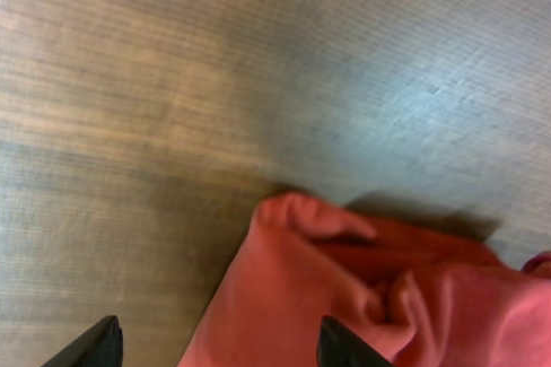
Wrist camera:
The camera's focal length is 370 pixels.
**Question:** Left or right of the claw is the red cloth at (462, 317)?
**Answer:** Right, that's it.

**Question:** What advance is still needed to bring the fingertips level with the red cloth at (462, 317)? [centimetres]
**Answer:** Looks like 3.8 centimetres.

